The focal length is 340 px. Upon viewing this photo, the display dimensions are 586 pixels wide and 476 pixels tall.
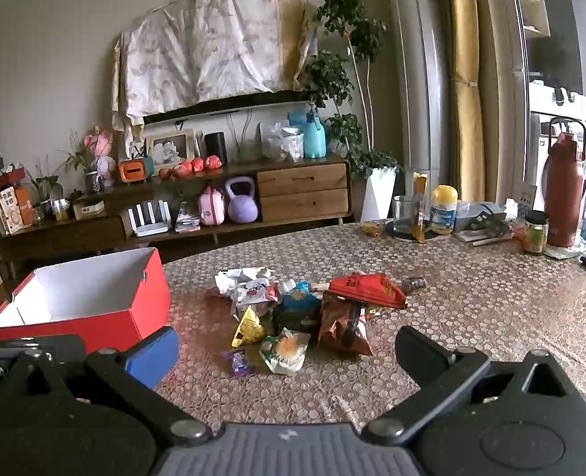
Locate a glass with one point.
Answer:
(402, 215)

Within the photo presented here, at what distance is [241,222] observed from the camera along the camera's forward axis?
1946 millimetres

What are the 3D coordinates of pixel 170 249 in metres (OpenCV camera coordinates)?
(-0.800, 0.070, 2.097)

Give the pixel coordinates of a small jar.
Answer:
[534,232]

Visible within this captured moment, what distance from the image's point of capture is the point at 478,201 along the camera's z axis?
176.1 cm

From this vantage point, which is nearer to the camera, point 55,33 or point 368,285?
point 368,285

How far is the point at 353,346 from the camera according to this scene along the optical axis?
410 millimetres

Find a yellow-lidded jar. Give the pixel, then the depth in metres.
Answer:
(444, 210), 0.727 metres

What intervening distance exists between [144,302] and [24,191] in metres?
2.363

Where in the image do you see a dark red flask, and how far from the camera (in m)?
(564,192), 0.587 m

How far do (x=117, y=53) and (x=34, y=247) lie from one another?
1412 mm

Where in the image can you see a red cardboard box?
[106,309]

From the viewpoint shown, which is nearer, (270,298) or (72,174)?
(270,298)

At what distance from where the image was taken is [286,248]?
30.44 inches

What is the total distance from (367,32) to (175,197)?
5.116 ft

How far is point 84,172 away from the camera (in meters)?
1.972

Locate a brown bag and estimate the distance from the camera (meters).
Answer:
[343,327], 0.413 meters

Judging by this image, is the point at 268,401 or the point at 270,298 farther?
the point at 270,298

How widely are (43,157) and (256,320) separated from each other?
2.442 metres

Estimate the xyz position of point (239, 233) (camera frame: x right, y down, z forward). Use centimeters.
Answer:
(-34.4, -3.0, 215.2)

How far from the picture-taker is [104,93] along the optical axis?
1.865 m

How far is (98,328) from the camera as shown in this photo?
36.7 centimetres

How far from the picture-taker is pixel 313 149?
1924 mm
